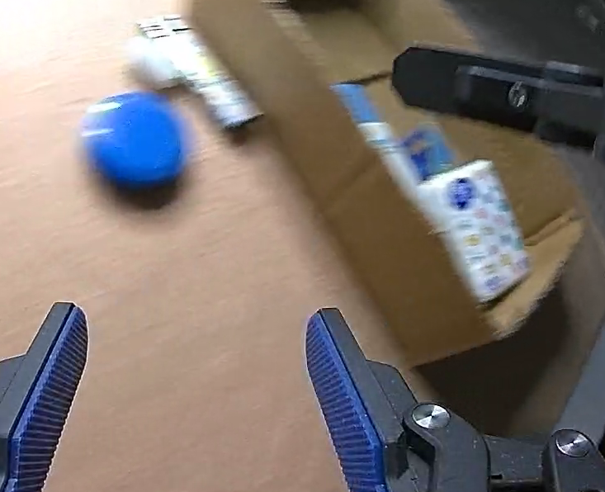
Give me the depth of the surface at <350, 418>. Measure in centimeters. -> around 8.6 centimeters
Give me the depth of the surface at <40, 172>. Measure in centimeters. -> around 20.4 centimeters
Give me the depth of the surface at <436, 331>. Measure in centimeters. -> around 24.9 centimeters
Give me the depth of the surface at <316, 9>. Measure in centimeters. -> around 35.3 centimeters
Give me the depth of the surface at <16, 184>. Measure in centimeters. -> around 19.6 centimeters
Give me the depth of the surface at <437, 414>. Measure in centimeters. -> around 8.2 centimeters
